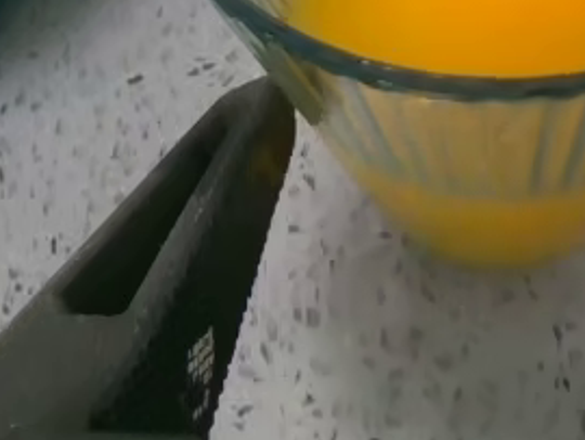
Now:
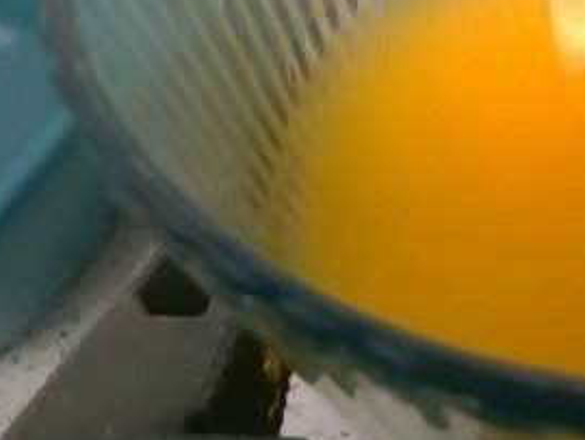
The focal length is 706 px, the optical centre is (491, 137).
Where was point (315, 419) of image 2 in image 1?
hidden
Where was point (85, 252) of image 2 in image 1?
out of view
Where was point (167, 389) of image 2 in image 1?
on the gripper
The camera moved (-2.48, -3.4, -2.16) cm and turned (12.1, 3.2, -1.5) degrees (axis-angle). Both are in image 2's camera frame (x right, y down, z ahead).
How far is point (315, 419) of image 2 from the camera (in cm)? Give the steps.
Same point in image 1: hidden, so can't triangulate
Depth by eye ≈ 18.9 cm
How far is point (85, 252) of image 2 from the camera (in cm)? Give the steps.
Same point in image 1: out of view, so can't triangulate
Depth by eye ≈ 19.4 cm
